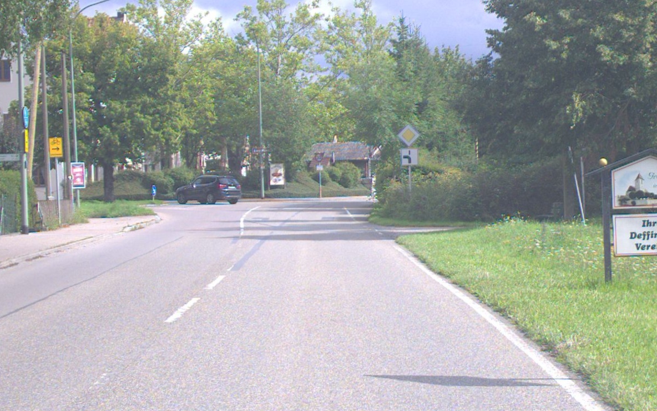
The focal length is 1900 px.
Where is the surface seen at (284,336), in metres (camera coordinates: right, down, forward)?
(-0.39, 1.15, 16.85)

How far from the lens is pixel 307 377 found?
44.2ft

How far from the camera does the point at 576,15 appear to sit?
48125mm

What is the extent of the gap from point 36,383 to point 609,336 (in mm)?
5002

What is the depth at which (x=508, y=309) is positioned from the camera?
20192 mm

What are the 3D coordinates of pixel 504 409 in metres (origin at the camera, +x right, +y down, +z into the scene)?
(1.08, 1.25, 11.69)

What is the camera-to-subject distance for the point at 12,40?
35183 mm

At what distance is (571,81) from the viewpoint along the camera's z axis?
49.7 meters

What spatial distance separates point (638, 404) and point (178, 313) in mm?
9246

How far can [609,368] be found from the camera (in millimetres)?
13381

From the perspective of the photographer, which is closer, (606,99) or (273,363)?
(273,363)

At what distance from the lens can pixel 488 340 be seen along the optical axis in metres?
16.4

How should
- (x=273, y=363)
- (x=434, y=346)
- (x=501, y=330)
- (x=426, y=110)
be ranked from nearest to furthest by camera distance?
(x=273, y=363) → (x=434, y=346) → (x=501, y=330) → (x=426, y=110)

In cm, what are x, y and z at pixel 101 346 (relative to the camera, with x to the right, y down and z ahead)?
(-193, 119, 1629)

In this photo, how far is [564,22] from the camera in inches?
1873

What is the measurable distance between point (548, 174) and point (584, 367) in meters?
48.5

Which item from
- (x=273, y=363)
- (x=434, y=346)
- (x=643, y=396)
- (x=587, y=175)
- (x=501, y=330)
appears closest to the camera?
(x=643, y=396)

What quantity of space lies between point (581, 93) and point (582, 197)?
13.9 ft

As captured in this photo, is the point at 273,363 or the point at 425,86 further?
the point at 425,86

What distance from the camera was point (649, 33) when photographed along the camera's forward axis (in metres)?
47.0

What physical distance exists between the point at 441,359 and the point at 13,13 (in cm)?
1626

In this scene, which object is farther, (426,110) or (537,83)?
(426,110)

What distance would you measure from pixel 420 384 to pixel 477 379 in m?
0.51
